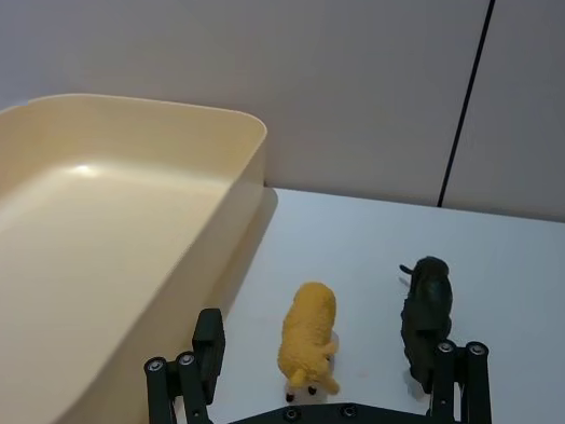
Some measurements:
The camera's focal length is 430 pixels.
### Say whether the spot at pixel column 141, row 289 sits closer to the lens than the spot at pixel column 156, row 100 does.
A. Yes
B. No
A. Yes

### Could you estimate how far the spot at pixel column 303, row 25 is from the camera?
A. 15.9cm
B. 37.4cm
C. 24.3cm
B. 37.4cm

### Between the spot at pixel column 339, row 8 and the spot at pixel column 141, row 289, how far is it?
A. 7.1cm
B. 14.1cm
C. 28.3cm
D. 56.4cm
C. 28.3cm

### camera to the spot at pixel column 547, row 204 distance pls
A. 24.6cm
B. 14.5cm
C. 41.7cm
C. 41.7cm

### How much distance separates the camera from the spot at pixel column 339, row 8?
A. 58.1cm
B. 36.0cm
B. 36.0cm

